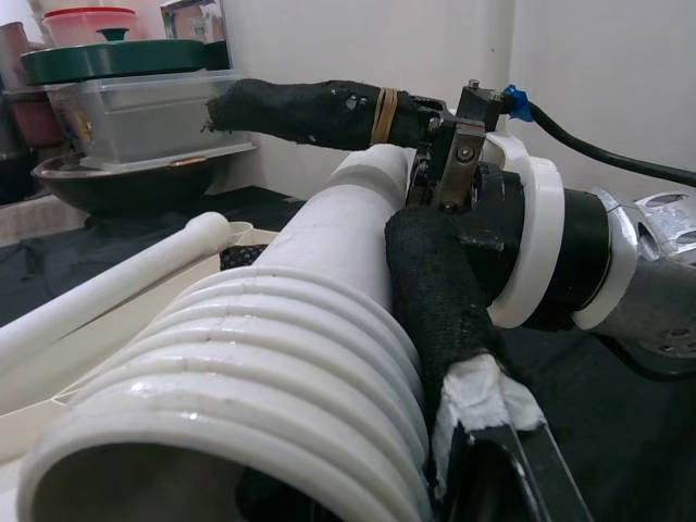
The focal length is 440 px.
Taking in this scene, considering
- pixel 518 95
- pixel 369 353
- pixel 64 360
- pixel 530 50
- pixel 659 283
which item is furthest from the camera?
pixel 530 50

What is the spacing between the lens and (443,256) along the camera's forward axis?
0.09 metres

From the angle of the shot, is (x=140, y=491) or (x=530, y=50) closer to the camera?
(x=140, y=491)

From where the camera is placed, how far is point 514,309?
0.496 ft

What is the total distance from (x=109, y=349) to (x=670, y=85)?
0.55m

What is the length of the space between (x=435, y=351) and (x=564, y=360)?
1.154ft

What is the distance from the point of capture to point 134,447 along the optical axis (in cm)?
7.5

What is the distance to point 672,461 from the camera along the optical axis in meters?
0.28

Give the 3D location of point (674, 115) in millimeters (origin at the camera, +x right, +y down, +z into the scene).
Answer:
(301, -135, 388)

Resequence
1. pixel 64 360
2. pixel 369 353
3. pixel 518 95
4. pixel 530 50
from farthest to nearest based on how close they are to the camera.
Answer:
1. pixel 530 50
2. pixel 64 360
3. pixel 518 95
4. pixel 369 353

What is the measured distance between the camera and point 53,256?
653mm

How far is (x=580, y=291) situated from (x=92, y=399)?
0.15m

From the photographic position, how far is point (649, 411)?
1.026ft

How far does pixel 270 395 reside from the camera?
2.37 inches

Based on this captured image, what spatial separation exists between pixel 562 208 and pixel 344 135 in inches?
3.05

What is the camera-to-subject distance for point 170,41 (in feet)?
2.45

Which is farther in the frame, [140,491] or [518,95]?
[518,95]

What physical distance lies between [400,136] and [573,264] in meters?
0.07

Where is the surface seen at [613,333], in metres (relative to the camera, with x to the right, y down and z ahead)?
(0.103, 0.025, 0.163)

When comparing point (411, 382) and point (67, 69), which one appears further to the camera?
point (67, 69)

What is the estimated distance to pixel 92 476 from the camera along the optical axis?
0.07 m

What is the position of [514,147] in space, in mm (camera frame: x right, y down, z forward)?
(71, -48, 178)
